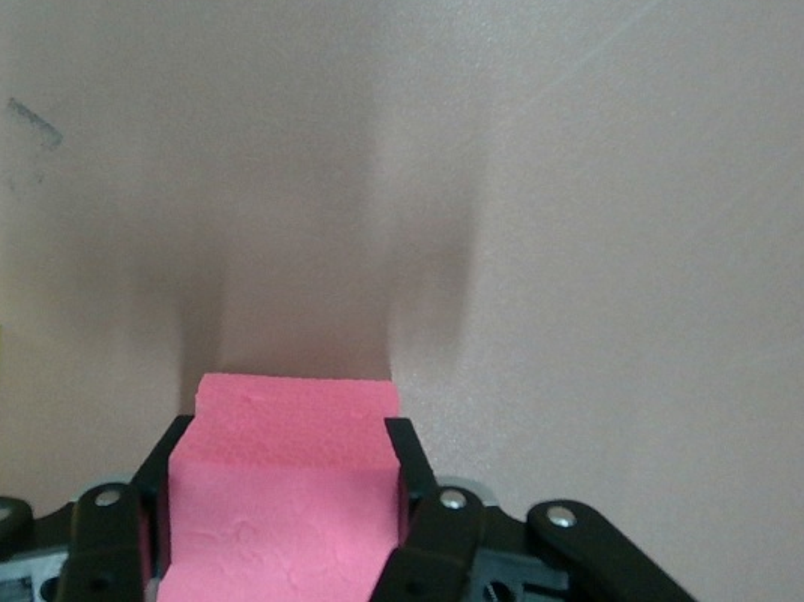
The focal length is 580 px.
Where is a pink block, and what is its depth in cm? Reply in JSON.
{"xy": [283, 481], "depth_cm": 12.3}
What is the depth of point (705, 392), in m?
0.18
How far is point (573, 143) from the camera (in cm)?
17.5
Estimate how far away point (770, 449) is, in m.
0.18
